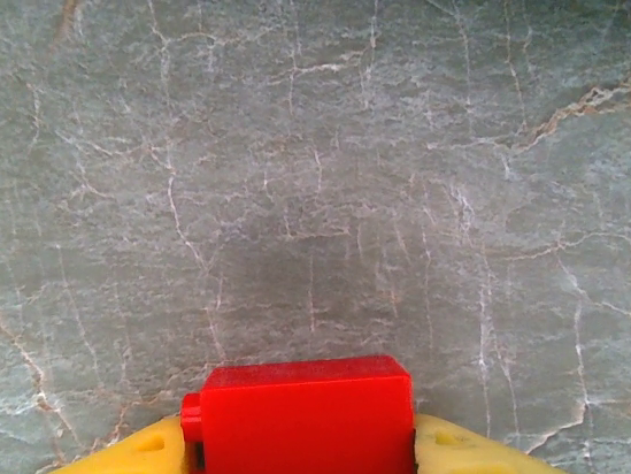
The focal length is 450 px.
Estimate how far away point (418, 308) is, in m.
0.10
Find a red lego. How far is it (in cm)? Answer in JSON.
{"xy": [304, 443], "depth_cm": 8.2}
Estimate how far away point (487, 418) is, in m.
0.10
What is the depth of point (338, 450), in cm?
8.2
